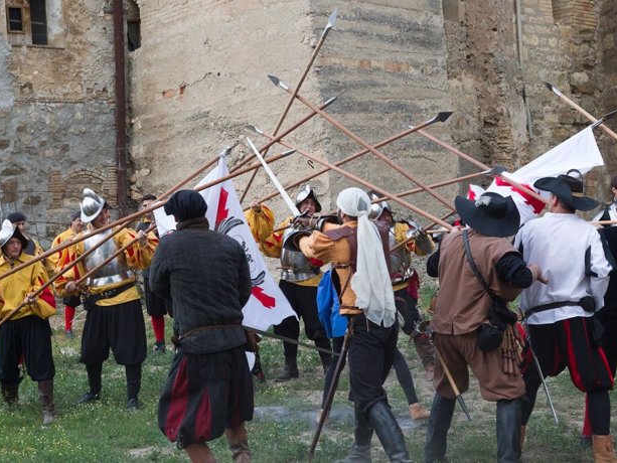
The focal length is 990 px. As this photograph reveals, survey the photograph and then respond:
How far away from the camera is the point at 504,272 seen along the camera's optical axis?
5.56 metres

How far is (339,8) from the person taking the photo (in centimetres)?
1202

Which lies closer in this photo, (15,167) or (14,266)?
(14,266)

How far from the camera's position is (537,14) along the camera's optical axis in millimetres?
15286

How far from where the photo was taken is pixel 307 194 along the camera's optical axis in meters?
8.70

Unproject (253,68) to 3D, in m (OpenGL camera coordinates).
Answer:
(-0.70, 2.06, -12.52)

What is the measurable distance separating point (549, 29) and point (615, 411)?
932cm

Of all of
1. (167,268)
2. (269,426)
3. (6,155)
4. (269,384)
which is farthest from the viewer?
(6,155)

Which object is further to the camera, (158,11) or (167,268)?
(158,11)

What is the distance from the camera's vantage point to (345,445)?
6.57 metres

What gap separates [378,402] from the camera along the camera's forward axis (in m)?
5.94

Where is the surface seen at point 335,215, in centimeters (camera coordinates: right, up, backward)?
(18, 10, -648)

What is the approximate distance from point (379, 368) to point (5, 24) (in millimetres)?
9828

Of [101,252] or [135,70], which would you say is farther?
[135,70]

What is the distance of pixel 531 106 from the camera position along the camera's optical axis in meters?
15.3

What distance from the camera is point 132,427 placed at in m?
7.37

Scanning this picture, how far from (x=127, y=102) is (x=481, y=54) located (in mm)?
5320

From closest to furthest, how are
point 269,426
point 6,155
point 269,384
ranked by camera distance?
1. point 269,426
2. point 269,384
3. point 6,155

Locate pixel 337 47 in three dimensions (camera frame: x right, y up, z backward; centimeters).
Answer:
(35, 222, -1194)

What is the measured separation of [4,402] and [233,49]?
604cm

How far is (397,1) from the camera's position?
12574mm

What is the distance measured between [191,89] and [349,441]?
309 inches

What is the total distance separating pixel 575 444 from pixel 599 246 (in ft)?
4.85
